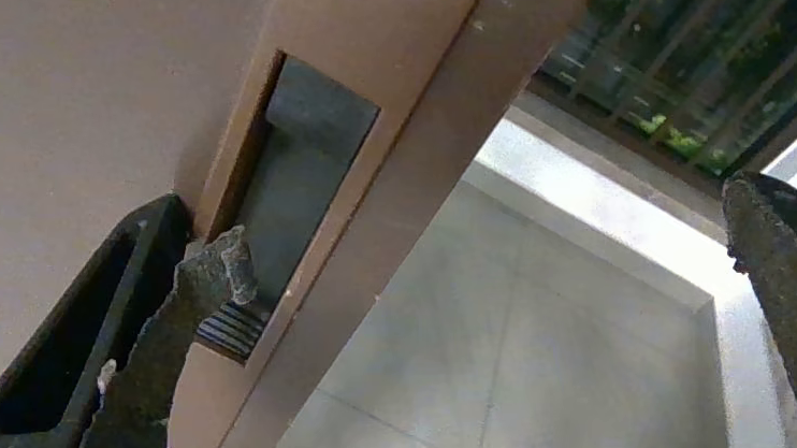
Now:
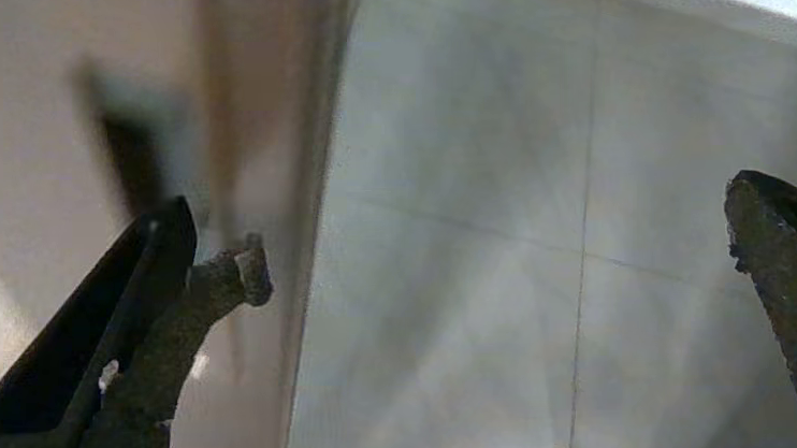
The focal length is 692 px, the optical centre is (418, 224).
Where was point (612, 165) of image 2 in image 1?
[515, 384]
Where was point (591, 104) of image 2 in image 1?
[504, 320]
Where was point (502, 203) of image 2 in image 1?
[401, 400]
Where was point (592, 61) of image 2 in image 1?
[511, 280]
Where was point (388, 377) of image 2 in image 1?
out of view
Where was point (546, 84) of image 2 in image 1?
[464, 291]
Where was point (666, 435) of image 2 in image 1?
out of view
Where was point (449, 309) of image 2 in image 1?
out of view
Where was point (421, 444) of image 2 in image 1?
out of view
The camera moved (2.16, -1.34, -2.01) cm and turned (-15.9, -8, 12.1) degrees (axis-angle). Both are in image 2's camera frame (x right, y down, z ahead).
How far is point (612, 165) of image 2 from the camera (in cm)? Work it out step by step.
In image 1: (515, 384)
Lens distortion: small
Corrected for the turn = (515, 384) rotated by (15.9, 8, -12.1) degrees = (625, 158)
Parallax in x = 625 − 612 = 13 px
Pixels from centre = 625 − 418 = 207 px
Depth = (focal length × move right − pixels from centre × move ahead) / parallax = (692 × 2.16 − 207 × (-2.01)) / 13 = (1494.72 − (-416.07)) / 13 = 1910.79 / 13 = 147.0 cm
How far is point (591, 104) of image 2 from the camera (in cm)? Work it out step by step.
In image 1: (504, 320)
Lens distortion: small
Corrected for the turn = (504, 320) rotated by (15.9, 8, -12.1) degrees = (603, 96)
Parallax in x = 603 − 591 = 12 px
Pixels from centre = 603 − 418 = 185 px
Depth = (focal length × move right − pixels from centre × move ahead) / parallax = (692 × 2.16 − 185 × (-2.01)) / 12 = (1494.72 − (-371.85)) / 12 = 1866.57 / 12 = 155.5 cm
